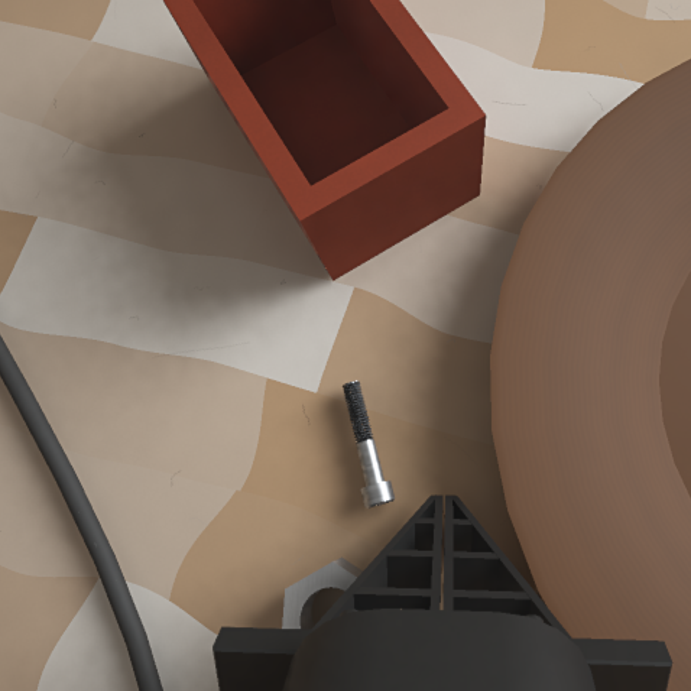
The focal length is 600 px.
Query: With 5 cm more along my pointing direction, would I still be short of the tray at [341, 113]? Answer yes or no.
Result: yes
Query: Operator check: the tray left or right of TCP?
Result: Left, that's it.
Query: How big is the gap between the gripper tips and the bolt? No need to be exact.
Result: Something like 3 cm.
Query: Is the point at [117, 233] positioned to the left or right of the gripper in this frame?
Result: Left for the point at [117, 233].
Query: how much the gripper must go left-right, up-down and front-back for touching the point at [208, 367]? No need to be exact.
Result: Head 8 cm to the left, 3 cm up and 3 cm forward.
